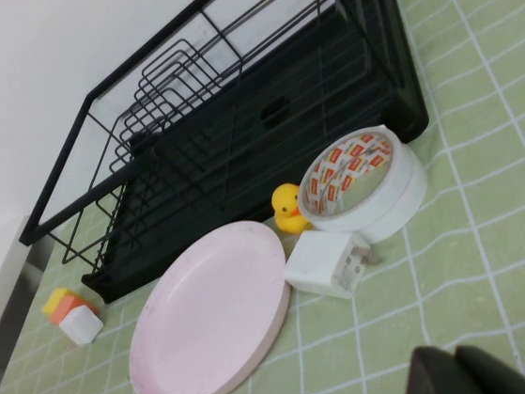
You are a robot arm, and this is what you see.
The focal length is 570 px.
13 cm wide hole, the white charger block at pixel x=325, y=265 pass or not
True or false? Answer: true
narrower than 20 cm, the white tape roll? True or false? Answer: true
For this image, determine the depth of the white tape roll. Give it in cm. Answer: approx. 48.2 cm
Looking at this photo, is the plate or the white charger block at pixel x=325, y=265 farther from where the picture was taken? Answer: the plate
